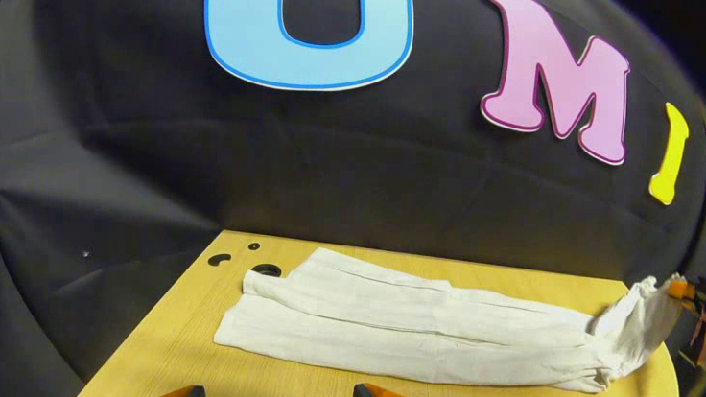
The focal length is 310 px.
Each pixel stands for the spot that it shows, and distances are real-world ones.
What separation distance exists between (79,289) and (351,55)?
74.2 centimetres

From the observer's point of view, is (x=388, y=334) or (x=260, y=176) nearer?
(x=388, y=334)

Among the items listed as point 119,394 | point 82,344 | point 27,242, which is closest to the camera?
point 119,394

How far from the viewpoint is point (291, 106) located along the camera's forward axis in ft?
1.456

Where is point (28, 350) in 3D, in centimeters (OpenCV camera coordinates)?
(-71.5, 35.6, 30.4)

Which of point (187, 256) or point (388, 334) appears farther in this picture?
point (187, 256)

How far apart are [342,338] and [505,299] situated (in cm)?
34.1

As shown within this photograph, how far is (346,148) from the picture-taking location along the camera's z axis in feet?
1.603

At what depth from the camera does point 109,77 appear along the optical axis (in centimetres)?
38.4

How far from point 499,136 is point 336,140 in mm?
268

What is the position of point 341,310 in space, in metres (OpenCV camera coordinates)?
(-0.013, 0.192, 0.441)

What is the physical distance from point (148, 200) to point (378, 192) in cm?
45.6

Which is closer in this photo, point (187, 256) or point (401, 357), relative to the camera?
point (401, 357)

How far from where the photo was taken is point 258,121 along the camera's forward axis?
45.9 centimetres

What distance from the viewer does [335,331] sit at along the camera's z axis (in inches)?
15.51

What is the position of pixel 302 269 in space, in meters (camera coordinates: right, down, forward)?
(-0.089, 0.145, 0.532)

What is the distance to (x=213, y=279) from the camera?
0.474 meters

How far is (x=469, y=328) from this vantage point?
0.423 metres

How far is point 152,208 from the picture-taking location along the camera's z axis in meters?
0.533

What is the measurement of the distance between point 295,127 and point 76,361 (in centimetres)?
79.6

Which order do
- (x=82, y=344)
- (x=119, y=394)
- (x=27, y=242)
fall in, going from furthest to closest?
(x=82, y=344) → (x=27, y=242) → (x=119, y=394)

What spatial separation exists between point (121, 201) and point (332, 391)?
56.0 centimetres

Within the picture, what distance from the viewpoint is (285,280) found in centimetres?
47.6
